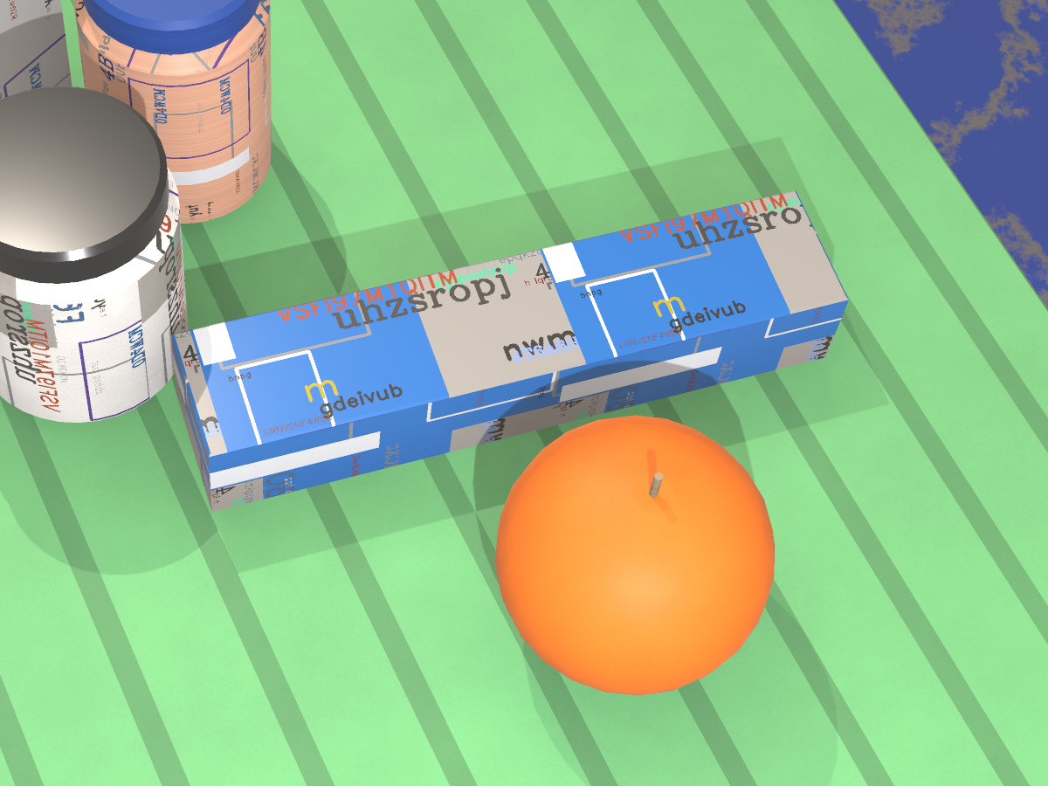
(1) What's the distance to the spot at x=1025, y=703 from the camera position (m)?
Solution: 0.674 m.
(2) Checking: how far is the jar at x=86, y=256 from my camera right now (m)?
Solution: 0.616 m, roughly.
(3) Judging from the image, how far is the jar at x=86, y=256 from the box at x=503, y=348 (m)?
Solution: 0.136 m or so.
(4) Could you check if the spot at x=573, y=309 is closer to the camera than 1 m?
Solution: Yes.
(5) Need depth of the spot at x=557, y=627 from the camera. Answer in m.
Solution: The depth is 0.617 m.
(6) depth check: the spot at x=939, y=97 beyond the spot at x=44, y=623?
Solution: Yes.
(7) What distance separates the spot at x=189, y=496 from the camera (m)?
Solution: 0.684 m or so.
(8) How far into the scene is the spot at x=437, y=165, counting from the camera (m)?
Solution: Approximately 0.759 m.
